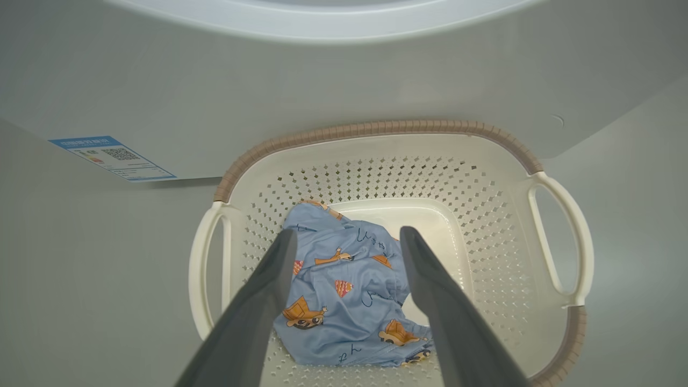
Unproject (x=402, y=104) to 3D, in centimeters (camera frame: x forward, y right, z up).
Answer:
(20.3, 4.6, 6.2)

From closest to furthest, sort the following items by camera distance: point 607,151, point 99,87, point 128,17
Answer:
point 128,17 → point 99,87 → point 607,151

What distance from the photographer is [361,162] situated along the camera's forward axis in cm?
24.8

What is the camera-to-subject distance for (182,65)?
0.502 feet

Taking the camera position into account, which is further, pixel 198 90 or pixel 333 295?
pixel 333 295

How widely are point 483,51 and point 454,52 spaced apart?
0.061 ft

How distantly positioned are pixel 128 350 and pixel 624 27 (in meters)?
0.484

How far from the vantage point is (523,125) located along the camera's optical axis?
250mm

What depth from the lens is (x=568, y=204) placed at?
18.4 centimetres

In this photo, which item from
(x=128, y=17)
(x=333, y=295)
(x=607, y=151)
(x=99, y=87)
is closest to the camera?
(x=128, y=17)

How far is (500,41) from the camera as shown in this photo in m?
0.150

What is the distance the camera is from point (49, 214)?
29.4 centimetres

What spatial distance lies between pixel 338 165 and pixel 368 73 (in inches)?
3.73

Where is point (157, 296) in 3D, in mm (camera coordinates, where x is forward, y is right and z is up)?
(281, -203, -122)

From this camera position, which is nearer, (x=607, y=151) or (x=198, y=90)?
(x=198, y=90)

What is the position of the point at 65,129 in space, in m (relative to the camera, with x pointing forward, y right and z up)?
(0.199, -0.221, 0.045)

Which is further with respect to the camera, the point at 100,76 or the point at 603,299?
the point at 603,299

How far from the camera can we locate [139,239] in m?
0.298

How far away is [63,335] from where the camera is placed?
0.259 m

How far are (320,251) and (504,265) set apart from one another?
0.173 m

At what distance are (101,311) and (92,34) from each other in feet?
0.946

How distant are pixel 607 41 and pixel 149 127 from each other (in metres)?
0.326

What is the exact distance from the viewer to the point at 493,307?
24.5cm
